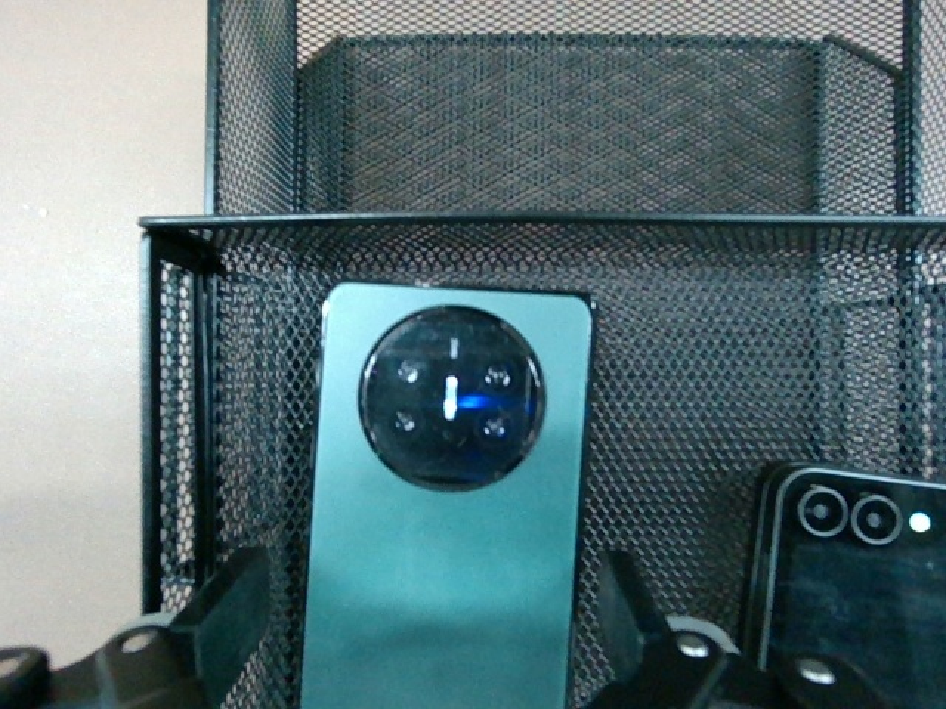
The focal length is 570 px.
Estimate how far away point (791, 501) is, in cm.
14.4
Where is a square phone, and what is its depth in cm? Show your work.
Position in the image: (454, 387)
Endpoints: (314, 494), (578, 509)
Span in pixels = √((578 − 314)² + (509 − 494)²) = 264 px
Physical span ≈ 6.4 cm
Depth = focal length × physical span ÷ span in pixels = 570 × 6.4 ÷ 264 = 13.8 cm
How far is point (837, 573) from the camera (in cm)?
14.2
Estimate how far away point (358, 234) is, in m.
0.14
